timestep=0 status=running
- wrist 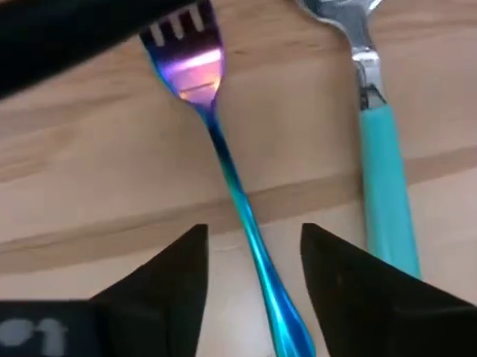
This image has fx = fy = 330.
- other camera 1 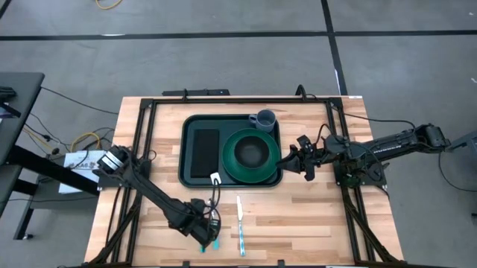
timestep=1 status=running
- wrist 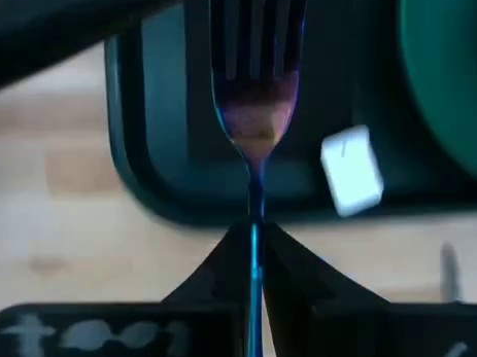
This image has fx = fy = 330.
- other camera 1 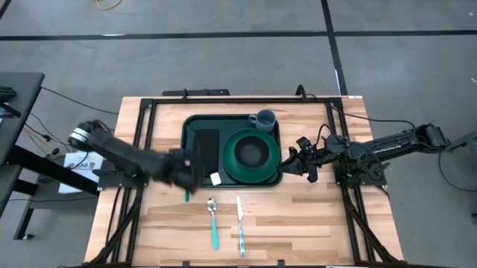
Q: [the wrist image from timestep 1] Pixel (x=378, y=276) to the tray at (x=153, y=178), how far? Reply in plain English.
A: The real-world distance between pixel (x=378, y=276) and the tray at (x=153, y=178) is approximately 19.4cm.
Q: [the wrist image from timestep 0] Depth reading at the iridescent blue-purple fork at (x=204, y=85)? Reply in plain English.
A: The iridescent blue-purple fork at (x=204, y=85) has a depth from the camera of 10.6cm.
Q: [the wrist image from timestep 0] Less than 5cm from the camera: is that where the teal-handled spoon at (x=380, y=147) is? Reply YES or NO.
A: NO
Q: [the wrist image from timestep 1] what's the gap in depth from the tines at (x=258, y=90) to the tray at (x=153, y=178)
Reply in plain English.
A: The extra depth of the tray at (x=153, y=178) over the tines at (x=258, y=90) is 13.8cm.
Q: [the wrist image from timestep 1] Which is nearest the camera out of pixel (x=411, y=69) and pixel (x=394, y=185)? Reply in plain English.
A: For pixel (x=411, y=69) versus pixel (x=394, y=185), closer to the camera is pixel (x=411, y=69).
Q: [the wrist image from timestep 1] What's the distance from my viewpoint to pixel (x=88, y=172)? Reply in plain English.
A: Pixel (x=88, y=172) sits 23.0cm from the camera.
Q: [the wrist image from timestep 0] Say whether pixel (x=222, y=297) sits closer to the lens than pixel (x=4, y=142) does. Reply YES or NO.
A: NO
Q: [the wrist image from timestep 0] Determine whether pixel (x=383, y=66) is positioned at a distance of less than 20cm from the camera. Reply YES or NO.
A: YES
